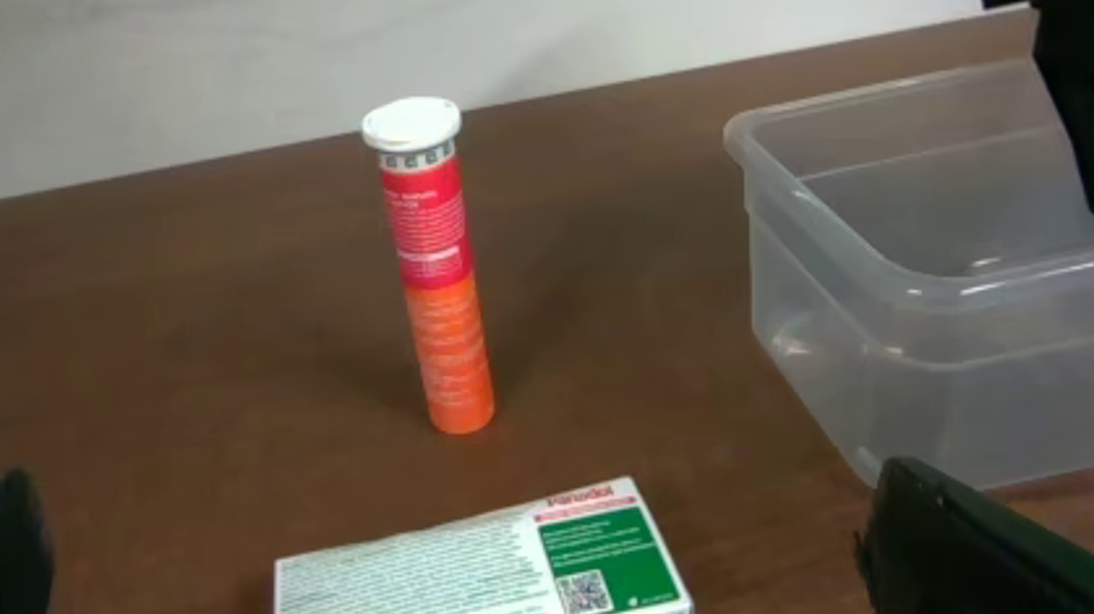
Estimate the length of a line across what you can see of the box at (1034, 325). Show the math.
True span: about 16.0 cm
Opposite edges: (984, 70), (1064, 472)
Span in the image = sqrt((1064 - 984)^2 + (472 - 70)^2) = 410 px
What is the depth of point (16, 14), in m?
0.570
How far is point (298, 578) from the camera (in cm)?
26.4
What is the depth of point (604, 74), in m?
0.644
